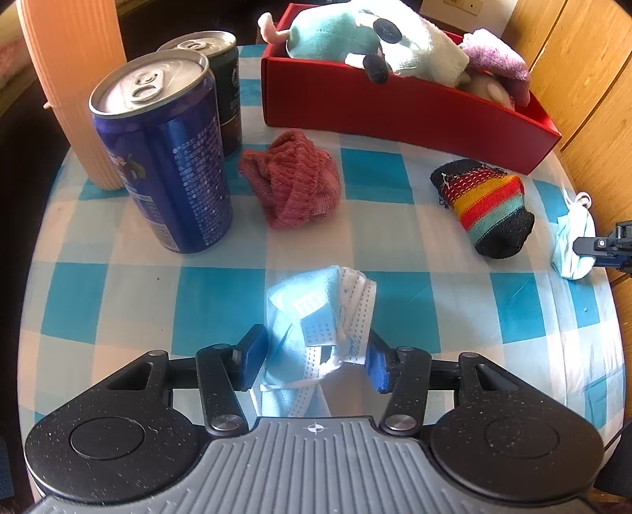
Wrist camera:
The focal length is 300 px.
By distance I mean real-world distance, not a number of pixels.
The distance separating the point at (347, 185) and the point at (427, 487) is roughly 20.0 cm.
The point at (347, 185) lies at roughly 21.3 cm from the camera.
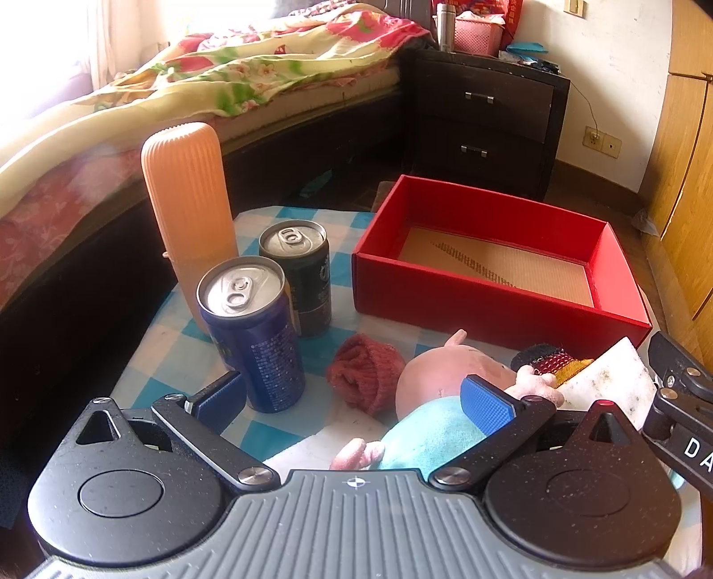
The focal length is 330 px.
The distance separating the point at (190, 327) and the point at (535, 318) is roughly 31.8 cm.
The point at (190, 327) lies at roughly 30.1 cm from the camera.
